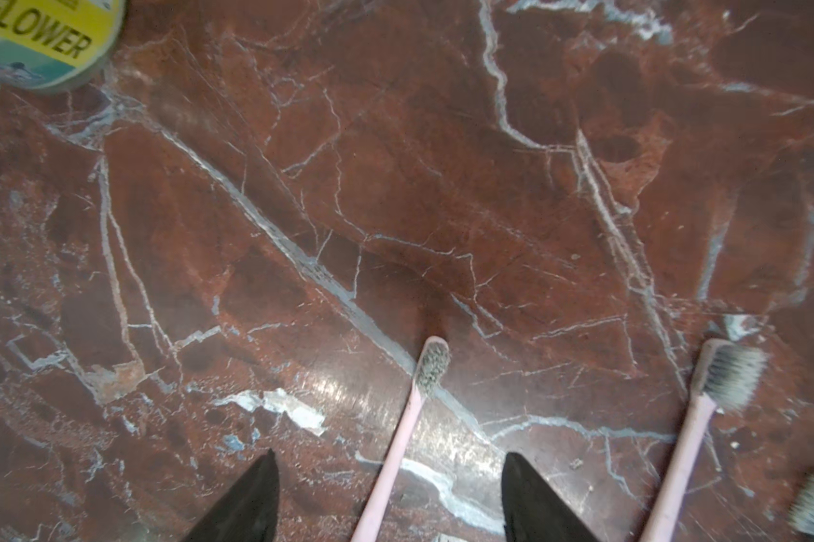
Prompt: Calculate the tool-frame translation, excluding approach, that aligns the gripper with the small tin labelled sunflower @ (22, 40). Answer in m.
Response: Left: 0.126 m, up: 0.109 m

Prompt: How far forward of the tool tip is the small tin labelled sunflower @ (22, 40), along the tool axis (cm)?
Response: 7.4 cm

